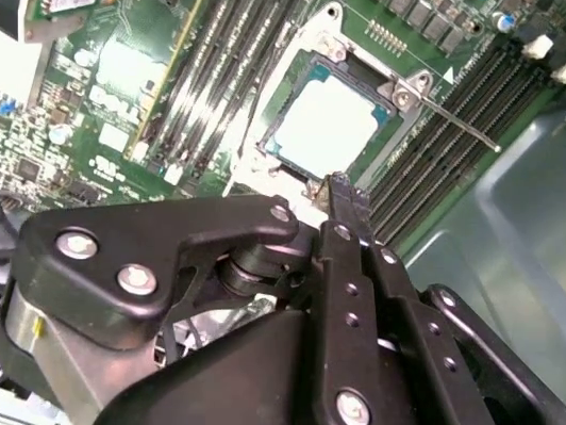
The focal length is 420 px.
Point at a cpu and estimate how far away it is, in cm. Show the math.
Position in the image: (328, 126)
Opposite edges: (301, 166), (352, 90)
Span in the image = √((352 − 301)² + (166 − 90)²) = 92 px
Physical span ≈ 4.8 cm
Depth = focal length × physical span / span in the image = 420 × 4.8 / 92 = 21.9 cm
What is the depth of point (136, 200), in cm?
25.3
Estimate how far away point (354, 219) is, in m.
0.139
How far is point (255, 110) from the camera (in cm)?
22.0
